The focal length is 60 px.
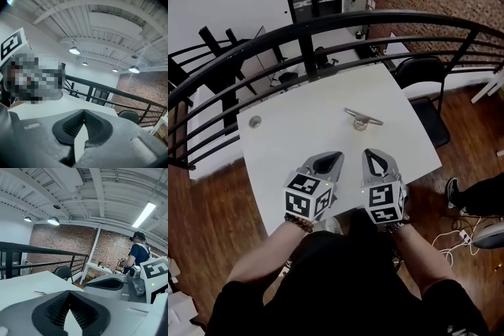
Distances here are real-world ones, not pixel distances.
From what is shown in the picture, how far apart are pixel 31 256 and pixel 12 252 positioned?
5.810m

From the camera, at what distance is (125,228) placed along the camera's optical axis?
283.1cm

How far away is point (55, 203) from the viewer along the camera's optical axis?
2.318 metres

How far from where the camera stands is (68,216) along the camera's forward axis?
351.0 centimetres

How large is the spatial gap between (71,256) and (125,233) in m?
2.904

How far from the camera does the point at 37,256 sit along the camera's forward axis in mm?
4255

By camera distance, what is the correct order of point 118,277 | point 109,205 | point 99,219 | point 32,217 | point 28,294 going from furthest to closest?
point 32,217
point 99,219
point 109,205
point 28,294
point 118,277

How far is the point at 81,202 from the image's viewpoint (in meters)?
2.102

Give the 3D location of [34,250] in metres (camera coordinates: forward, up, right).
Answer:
(0.593, 0.031, -0.543)

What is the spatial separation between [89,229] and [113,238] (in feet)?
4.132

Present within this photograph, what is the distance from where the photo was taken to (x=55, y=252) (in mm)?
955

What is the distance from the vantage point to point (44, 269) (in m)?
4.002

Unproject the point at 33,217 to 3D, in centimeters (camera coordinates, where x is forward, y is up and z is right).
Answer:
(424.8, 320.9, -422.6)

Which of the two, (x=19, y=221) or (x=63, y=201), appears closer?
(x=63, y=201)

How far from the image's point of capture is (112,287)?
16.3cm

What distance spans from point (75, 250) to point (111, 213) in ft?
8.168

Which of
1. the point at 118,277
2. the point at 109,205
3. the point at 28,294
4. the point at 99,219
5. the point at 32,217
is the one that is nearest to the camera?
the point at 118,277

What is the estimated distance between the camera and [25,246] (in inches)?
18.48

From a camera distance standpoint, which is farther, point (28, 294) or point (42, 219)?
point (42, 219)

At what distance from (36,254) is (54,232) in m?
2.489

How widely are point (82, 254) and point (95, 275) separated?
3.798ft

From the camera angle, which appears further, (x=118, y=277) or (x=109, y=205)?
(x=109, y=205)

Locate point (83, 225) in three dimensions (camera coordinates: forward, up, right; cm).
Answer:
(346.8, 142.0, -1.7)
